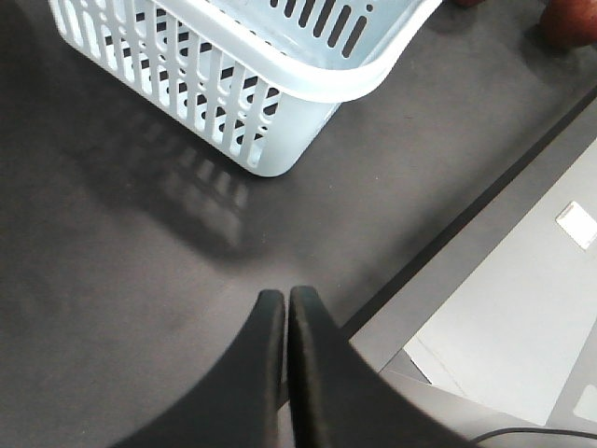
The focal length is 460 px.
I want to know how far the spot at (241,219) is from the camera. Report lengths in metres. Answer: 0.338 metres
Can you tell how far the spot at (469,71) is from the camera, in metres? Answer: 0.480 metres
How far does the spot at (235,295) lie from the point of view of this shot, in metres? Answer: 0.310 metres
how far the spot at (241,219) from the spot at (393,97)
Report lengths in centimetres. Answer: 20.0 centimetres
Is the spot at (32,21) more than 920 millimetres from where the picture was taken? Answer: No
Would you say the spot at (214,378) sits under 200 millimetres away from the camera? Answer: Yes
